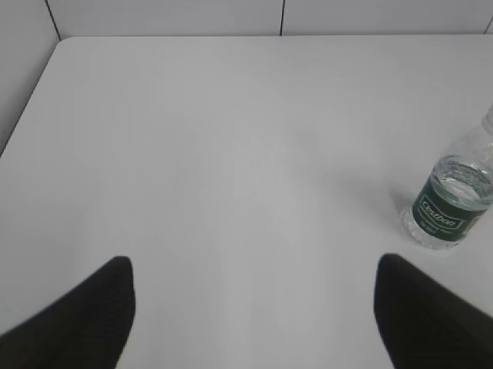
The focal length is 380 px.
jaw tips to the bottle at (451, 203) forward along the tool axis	8.8 inches.
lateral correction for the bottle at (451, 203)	Right.
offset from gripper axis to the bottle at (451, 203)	7.4 inches to the right and 3.1 inches down.
